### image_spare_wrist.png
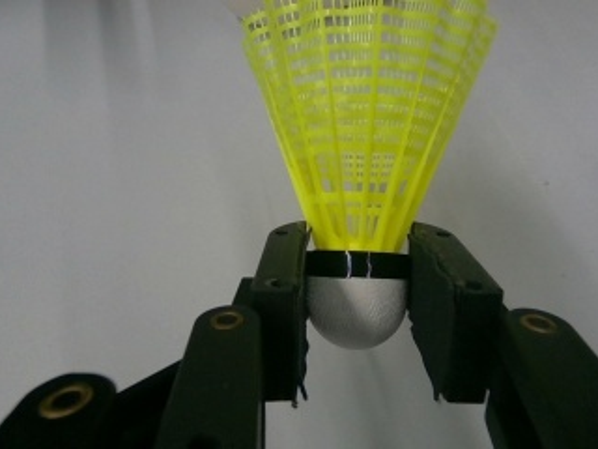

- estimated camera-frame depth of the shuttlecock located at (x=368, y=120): 73 mm
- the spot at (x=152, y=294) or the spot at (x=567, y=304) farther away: the spot at (x=152, y=294)
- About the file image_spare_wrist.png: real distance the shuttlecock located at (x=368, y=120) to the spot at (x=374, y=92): 5 mm
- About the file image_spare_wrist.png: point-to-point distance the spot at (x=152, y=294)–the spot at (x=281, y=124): 110 mm
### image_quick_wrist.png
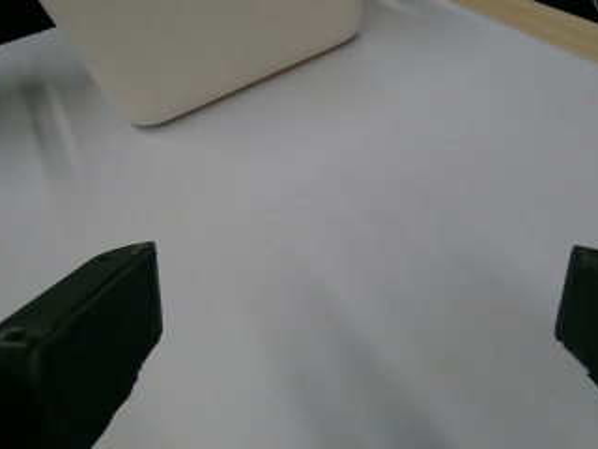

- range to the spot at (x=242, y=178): 295 mm
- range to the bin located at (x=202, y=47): 312 mm
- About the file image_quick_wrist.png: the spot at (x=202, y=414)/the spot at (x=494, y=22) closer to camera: the spot at (x=202, y=414)
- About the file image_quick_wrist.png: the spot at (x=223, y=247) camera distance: 259 mm
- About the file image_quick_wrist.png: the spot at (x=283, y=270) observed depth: 241 mm
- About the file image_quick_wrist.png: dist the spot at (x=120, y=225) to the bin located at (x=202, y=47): 147 mm
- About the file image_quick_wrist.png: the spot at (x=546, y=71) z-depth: 321 mm
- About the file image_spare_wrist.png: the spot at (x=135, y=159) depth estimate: 196 mm
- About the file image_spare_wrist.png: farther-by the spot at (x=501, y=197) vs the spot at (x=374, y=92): 87 mm
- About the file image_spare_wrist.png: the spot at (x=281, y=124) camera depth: 83 mm
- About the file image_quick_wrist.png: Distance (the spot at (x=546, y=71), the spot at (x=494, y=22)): 90 mm
